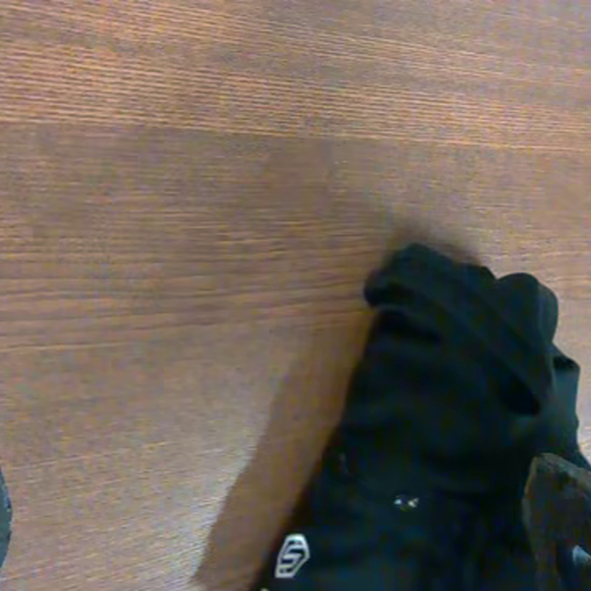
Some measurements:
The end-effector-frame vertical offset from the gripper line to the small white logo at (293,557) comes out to 17.7 cm down.
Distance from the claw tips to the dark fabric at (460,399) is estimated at 22.5 cm.
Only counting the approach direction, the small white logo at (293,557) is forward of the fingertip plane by 12.2 cm.
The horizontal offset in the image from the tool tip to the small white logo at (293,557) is 1.2 cm to the right.
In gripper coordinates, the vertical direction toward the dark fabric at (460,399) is down.
